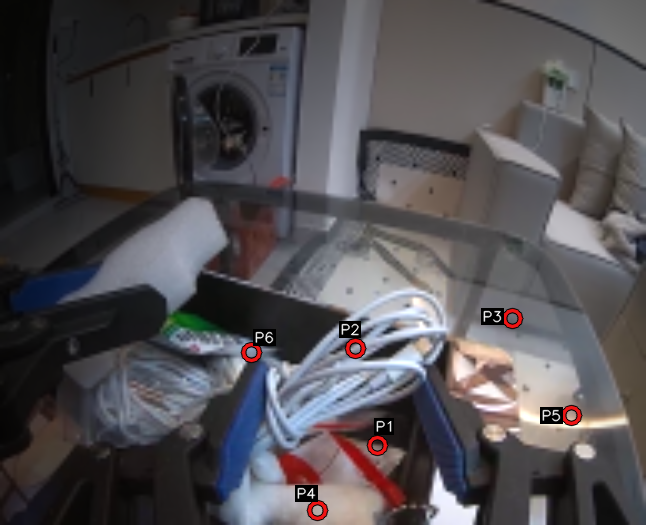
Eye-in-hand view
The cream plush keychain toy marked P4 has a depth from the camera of 0.081 m.
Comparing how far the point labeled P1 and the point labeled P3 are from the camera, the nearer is the point labeled P1.
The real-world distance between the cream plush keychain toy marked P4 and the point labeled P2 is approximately 0.057 m.
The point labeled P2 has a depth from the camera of 0.107 m.
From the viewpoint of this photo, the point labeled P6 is 0.168 m away.
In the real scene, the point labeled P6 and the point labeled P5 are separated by 0.250 m, point to point.
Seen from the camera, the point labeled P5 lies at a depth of 0.182 m.
